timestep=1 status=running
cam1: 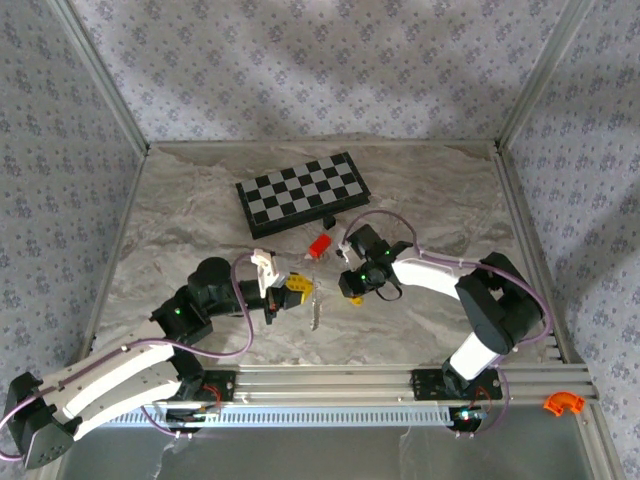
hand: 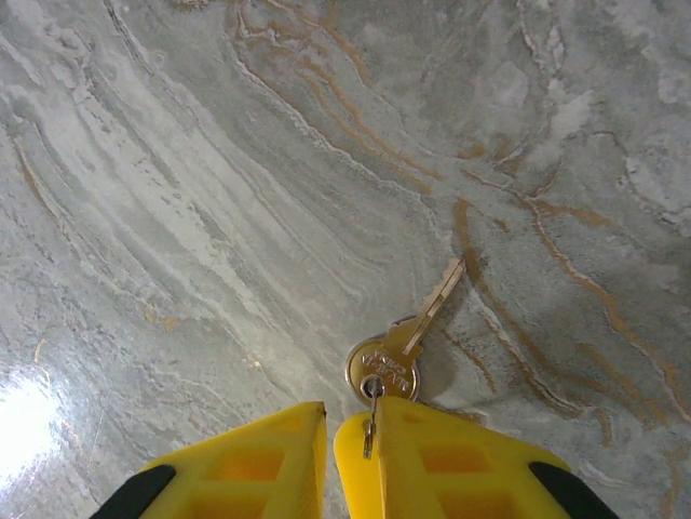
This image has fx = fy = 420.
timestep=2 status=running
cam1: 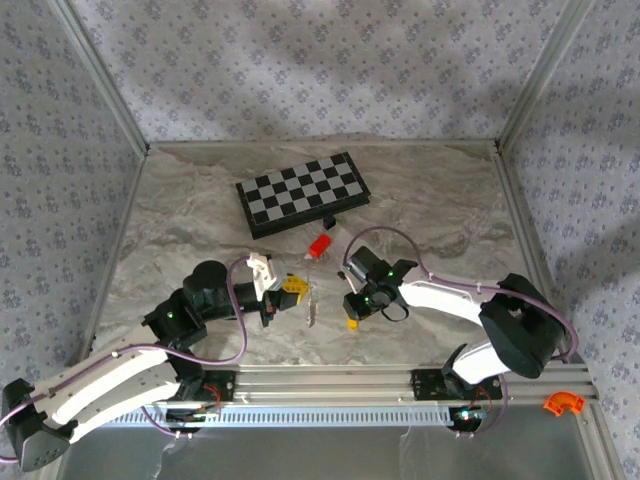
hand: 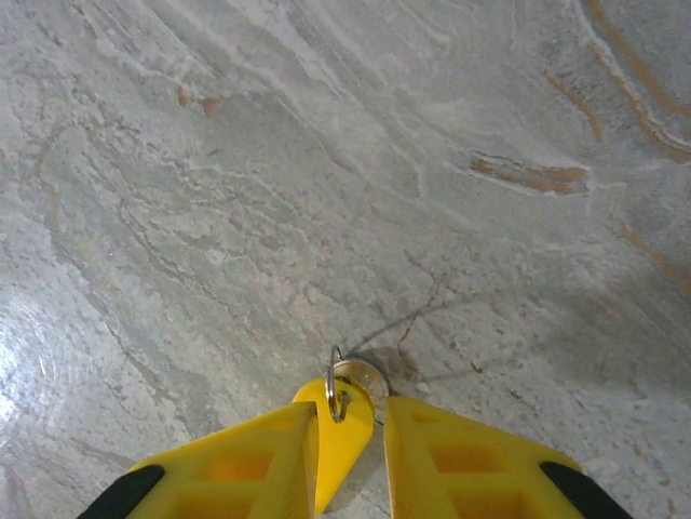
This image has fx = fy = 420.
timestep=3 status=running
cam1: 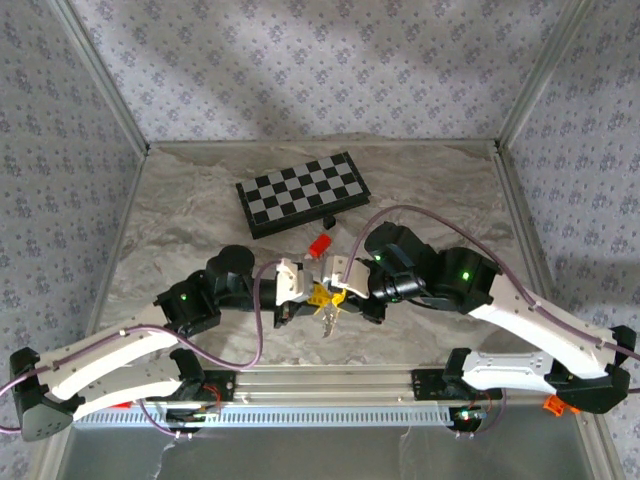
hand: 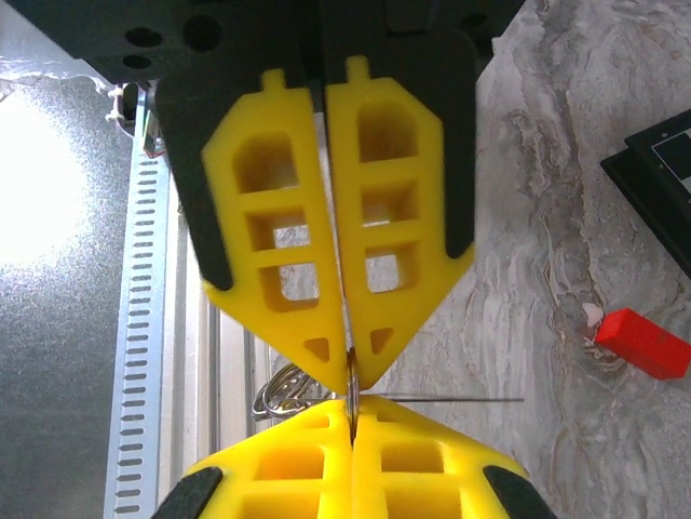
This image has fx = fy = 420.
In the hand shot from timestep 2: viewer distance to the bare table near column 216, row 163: 0.11 m.
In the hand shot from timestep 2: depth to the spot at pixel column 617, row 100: 0.08 m.
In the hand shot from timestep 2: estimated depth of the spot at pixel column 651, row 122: 0.08 m.
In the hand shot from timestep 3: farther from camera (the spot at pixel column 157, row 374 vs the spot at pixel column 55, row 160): The spot at pixel column 55, row 160.
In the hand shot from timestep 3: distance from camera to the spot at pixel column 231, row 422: 0.34 m.
